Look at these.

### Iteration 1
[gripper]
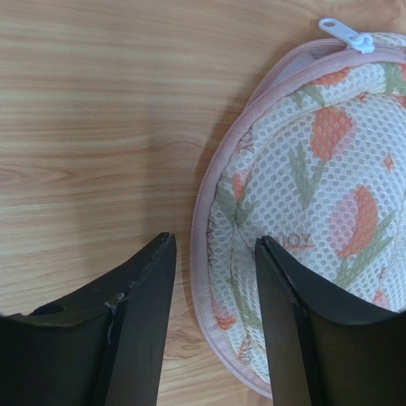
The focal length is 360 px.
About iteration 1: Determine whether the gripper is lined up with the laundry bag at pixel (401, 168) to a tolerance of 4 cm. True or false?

false


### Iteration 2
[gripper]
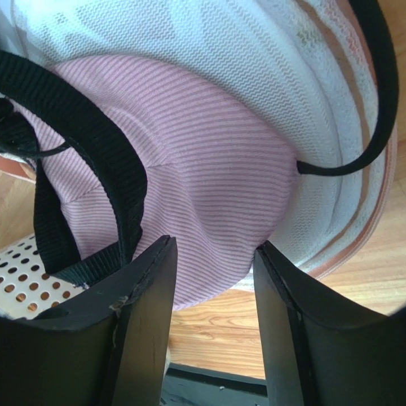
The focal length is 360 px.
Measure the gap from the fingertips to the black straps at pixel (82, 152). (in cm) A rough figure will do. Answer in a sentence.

Right now, the black straps at pixel (82, 152) is 6 cm from the gripper tips.

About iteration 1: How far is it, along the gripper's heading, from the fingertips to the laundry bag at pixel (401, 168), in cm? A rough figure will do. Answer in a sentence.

The gripper's remaining advance to be level with the laundry bag at pixel (401, 168) is 4 cm.

